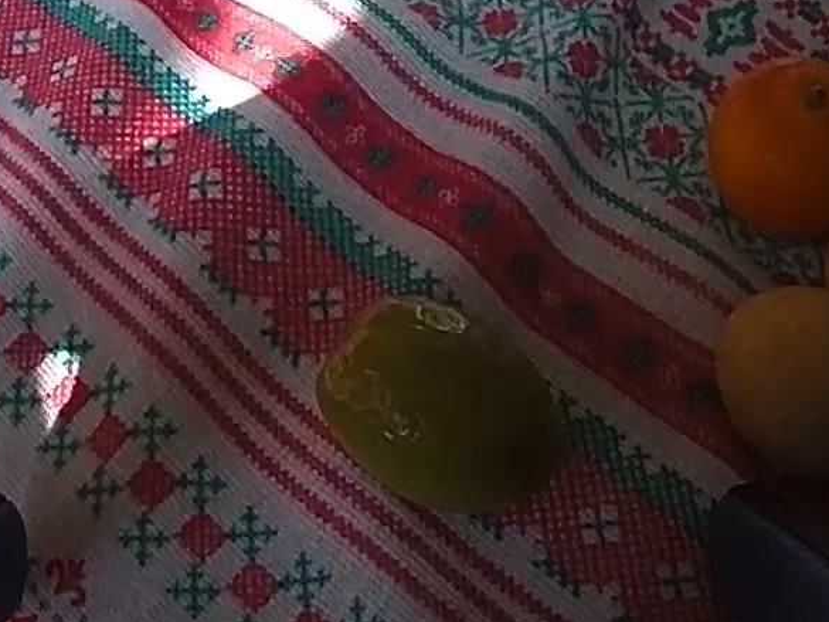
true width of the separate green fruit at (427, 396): 3.5 centimeters
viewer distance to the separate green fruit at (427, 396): 14.2 centimeters
